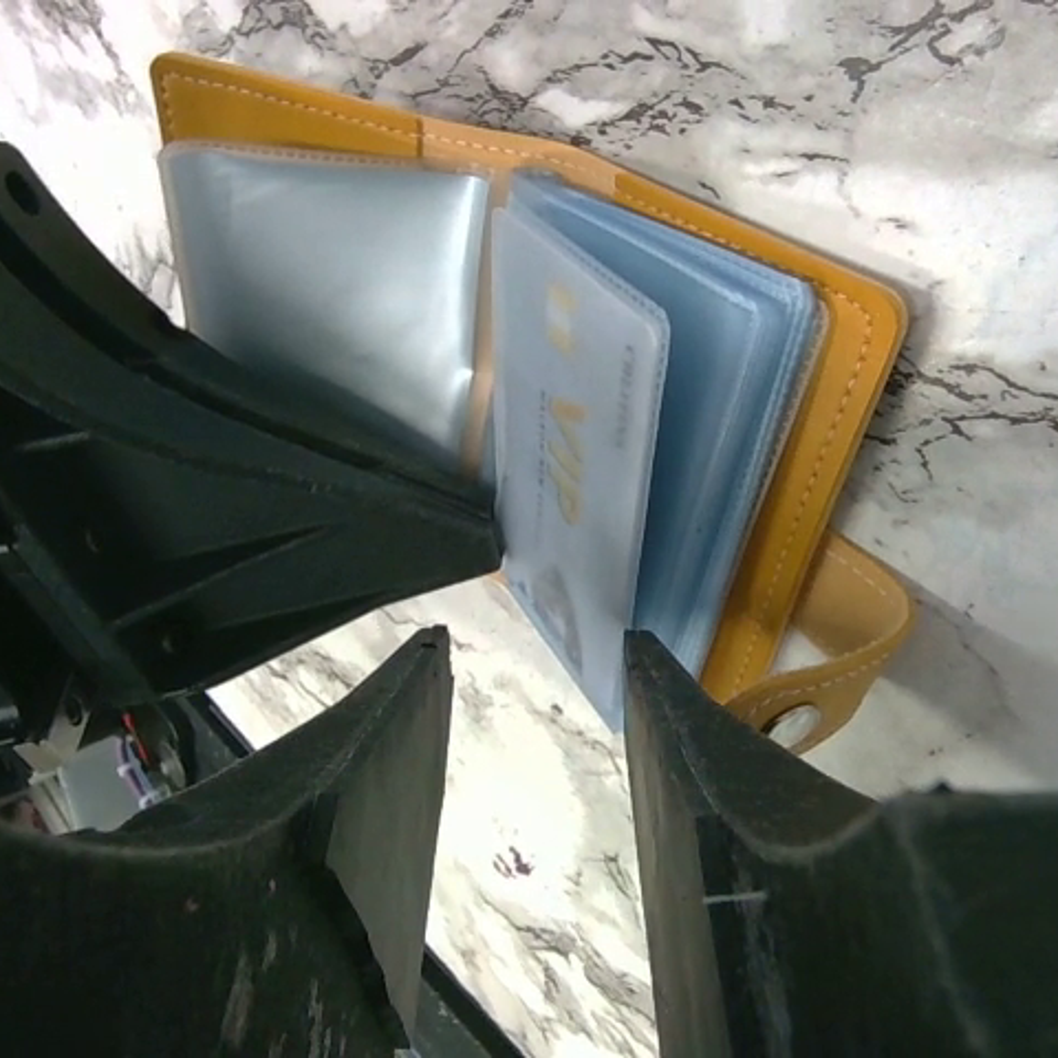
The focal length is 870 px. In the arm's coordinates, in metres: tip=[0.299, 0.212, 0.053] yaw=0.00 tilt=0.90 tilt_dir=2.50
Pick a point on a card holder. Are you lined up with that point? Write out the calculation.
Card holder: at (805, 578)
Where the gripper would land if lowered straight down: (613, 610)
Offset right in the image: about 0.029 m
Offset up in the image: about 0.010 m
Image right, in the arm's axes = (cos(yaw), sin(yaw)) = (cos(0.00), sin(0.00)) = (1.000, 0.000)
Image up, in the arm's axes = (-sin(yaw), cos(yaw)) = (0.000, 1.000)
Move = offset right * image right + offset up * image up = 0.029 * (1.000, 0.000) + 0.010 * (0.000, 1.000) = (0.029, 0.010) m
Goal = tip + move = (0.299, 0.212) + (0.029, 0.010) = (0.328, 0.222) m
Distance to move = sqrt(0.029^2 + 0.010^2) = 0.031 m
Lined up (within 0.02 m)? 0.031 >= 0.02, so no
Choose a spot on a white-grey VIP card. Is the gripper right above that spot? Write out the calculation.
White-grey VIP card: at (578, 340)
Where the gripper would land if lowered straight down: (613, 610)
Offset right in the image: about -0.004 m
Offset up in the image: about 0.050 m
Image right, in the arm's axes = (cos(yaw), sin(yaw)) = (cos(0.00), sin(0.00)) = (1.000, 0.000)
Image up, in the arm's axes = (-sin(yaw), cos(yaw)) = (0.000, 1.000)
Move = offset right * image right + offset up * image up = -0.004 * (1.000, 0.000) + 0.050 * (0.000, 1.000) = (-0.004, 0.050) m
Goal = tip + move = (0.299, 0.212) + (-0.004, 0.050) = (0.295, 0.262) m
Distance to move = sqrt((-0.004)^2 + 0.050^2) = 0.050 m
Lined up (within 0.02 m)? 0.050 >= 0.02, so no
